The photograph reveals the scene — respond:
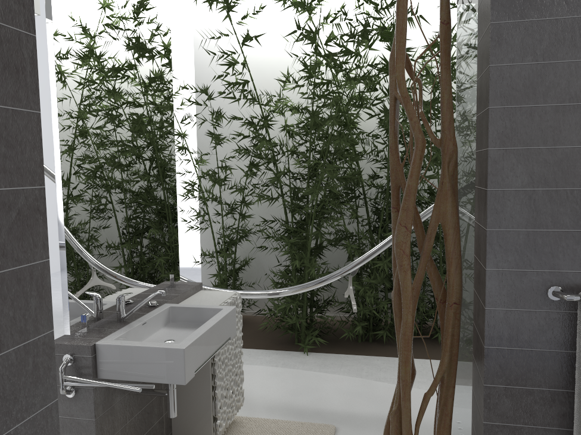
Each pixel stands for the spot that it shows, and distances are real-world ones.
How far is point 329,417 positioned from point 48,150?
7.46 meters

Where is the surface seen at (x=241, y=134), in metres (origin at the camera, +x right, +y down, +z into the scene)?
(-0.51, -0.86, 5.50)

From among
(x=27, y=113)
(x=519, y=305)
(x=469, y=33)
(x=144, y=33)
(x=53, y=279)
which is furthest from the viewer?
(x=53, y=279)

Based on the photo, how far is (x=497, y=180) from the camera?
1.73 meters

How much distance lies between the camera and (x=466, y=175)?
7.69 feet

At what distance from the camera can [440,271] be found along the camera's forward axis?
5185 mm

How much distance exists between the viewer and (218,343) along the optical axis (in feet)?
8.02

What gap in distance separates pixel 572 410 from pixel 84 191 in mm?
2045

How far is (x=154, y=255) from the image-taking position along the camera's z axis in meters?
2.92

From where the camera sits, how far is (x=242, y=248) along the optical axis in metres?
6.29

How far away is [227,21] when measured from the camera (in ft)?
19.9

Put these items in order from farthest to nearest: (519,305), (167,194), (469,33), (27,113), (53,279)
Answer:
(53,279) → (167,194) → (469,33) → (519,305) → (27,113)

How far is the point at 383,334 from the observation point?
5.15 meters

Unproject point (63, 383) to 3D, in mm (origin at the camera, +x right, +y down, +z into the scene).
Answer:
(-902, 660, 2091)

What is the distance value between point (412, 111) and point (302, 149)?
423cm

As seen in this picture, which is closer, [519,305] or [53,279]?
[519,305]

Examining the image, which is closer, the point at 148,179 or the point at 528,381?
the point at 528,381

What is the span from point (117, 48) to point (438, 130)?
3354mm

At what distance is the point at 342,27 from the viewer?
5.80 m

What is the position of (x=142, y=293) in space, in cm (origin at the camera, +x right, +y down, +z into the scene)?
(-78, 40, 279)

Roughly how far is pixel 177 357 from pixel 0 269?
1305 millimetres

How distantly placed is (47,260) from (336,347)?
446 centimetres

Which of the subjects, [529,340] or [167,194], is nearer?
[529,340]
